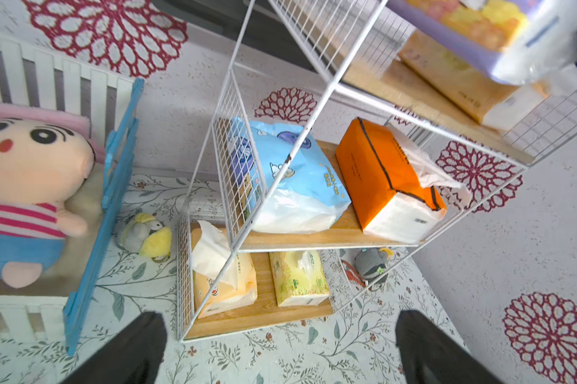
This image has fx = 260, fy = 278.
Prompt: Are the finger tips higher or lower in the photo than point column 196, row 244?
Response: lower

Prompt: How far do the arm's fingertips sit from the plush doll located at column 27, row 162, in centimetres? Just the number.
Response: 33.5

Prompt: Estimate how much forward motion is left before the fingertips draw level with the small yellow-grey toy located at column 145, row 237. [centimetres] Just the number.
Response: 26.0

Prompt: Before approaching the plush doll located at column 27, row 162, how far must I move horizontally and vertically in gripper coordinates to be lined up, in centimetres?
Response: 27.5 left, then 2.1 down

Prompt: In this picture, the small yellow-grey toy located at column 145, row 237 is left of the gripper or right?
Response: left

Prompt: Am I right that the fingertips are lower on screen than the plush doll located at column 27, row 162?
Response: yes

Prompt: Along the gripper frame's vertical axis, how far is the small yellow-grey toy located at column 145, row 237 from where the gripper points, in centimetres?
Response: 17.1 down

